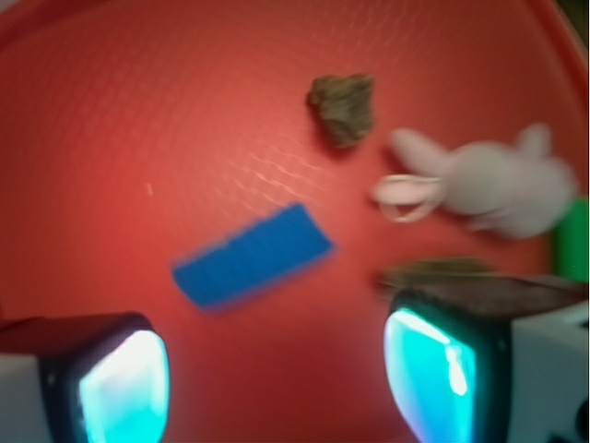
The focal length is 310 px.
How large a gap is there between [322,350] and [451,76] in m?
0.168

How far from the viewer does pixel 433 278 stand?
0.150 metres

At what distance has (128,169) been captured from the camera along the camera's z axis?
15.3 centimetres

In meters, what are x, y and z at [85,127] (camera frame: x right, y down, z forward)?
(-0.102, -0.051, 0.153)

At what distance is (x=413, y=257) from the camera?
15.9 cm

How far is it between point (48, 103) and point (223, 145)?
9.8 cm

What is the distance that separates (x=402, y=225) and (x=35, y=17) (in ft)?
0.772

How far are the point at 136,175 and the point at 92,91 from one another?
0.053m

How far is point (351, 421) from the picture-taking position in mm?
151

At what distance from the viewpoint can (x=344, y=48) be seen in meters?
0.164

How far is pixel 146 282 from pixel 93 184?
5.8cm

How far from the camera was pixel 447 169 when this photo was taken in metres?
0.142

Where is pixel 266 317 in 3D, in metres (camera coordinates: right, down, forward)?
(-0.007, 0.046, 0.152)

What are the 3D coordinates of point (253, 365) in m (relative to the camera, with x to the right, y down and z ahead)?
(-0.013, 0.070, 0.150)

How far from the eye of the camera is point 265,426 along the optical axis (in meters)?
0.149

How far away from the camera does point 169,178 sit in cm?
15.4

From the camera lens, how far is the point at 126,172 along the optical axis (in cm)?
15.3

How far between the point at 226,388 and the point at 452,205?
0.474 feet
